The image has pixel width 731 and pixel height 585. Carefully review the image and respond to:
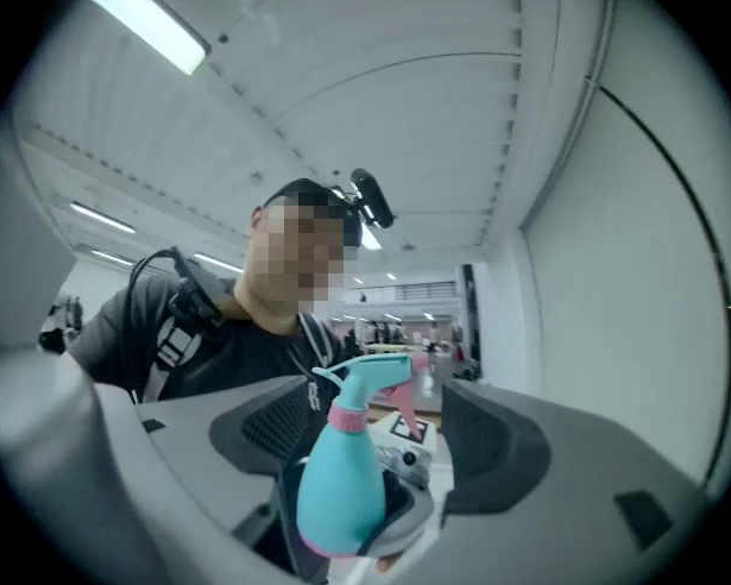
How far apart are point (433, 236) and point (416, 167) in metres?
1.39

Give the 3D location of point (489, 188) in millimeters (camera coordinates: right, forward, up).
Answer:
(1372, 1581, 1161)

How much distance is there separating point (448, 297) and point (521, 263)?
3182 millimetres

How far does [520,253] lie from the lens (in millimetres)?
1704

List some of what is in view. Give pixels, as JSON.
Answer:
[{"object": "pink trigger", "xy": [402, 404]}, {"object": "bottle", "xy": [338, 480]}]

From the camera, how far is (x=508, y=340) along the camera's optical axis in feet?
6.79

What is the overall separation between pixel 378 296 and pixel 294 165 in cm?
428.8

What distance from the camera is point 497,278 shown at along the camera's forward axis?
2.39 m

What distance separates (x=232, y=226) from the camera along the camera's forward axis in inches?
92.39

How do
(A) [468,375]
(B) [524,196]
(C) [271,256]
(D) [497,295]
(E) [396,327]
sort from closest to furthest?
(C) [271,256] → (B) [524,196] → (D) [497,295] → (A) [468,375] → (E) [396,327]

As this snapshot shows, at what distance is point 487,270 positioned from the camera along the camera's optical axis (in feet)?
9.35

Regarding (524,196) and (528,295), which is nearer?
(524,196)

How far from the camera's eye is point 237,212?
6.651 feet

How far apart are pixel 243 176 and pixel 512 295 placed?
341.5 centimetres

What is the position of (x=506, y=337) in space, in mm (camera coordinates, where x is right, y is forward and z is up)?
(2012, 2114, -642)

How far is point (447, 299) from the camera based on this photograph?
4788mm

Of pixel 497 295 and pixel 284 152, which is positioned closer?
pixel 284 152

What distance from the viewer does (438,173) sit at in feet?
5.00
